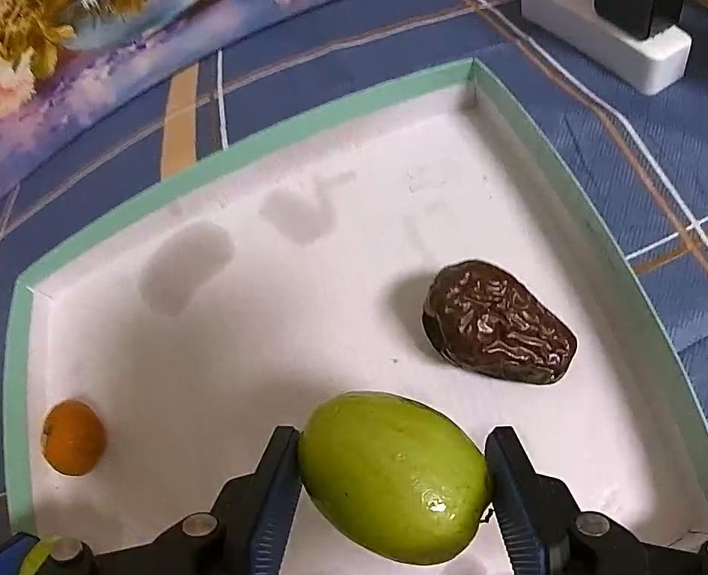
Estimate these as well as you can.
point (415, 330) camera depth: 0.18 metres
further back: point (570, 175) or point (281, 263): Point (281, 263)
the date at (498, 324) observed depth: 0.14 metres
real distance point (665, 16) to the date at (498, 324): 0.21 metres
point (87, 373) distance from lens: 0.22 metres
